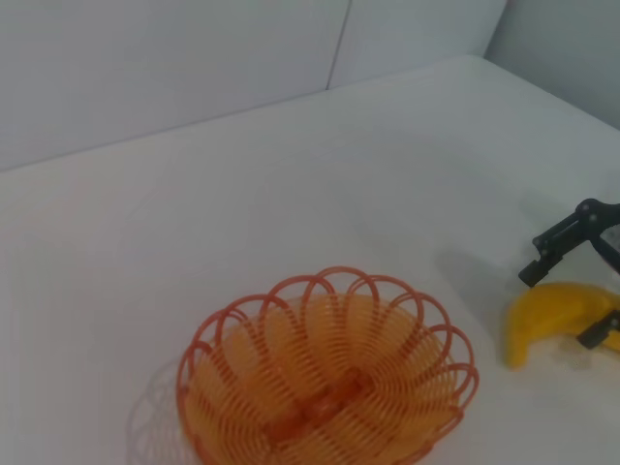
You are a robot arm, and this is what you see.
Q: Which object has the greater depth, the spot at 165,193 or the spot at 349,446?
A: the spot at 165,193
Q: How much further away from here is the spot at 244,172 than the spot at 133,218? Round it. Say it as you would aloud.
A: eight centimetres
Q: Could you estimate how far the spot at 122,129 is from the camera? Round it. Say it as you would aloud.
A: fifty-one centimetres
Q: What's the depth to the spot at 69,260? Round it. Say it as you would aloud.
A: forty centimetres
Q: please estimate depth for the spot at 58,427
Round it. Say it as you would aloud.
A: thirty-one centimetres
